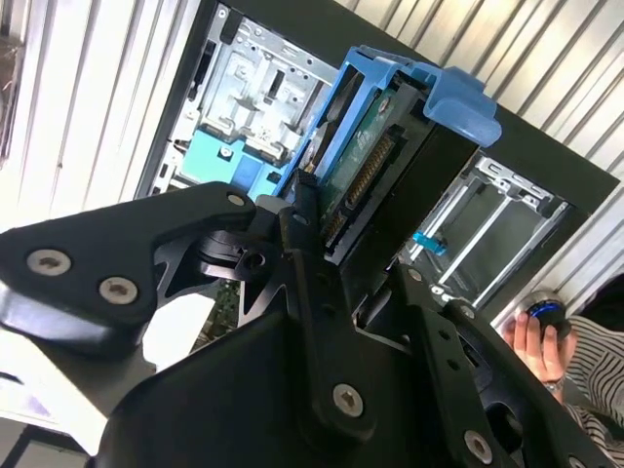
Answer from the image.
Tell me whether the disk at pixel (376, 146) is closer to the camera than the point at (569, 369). Yes
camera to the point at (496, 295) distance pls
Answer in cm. Roughly 37.6 centimetres
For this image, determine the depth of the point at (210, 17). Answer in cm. Roughly 26.0 centimetres
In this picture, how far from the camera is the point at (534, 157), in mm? Roughly 310 millimetres
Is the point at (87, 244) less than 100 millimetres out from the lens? Yes
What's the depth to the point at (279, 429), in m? Roughly 0.061 metres
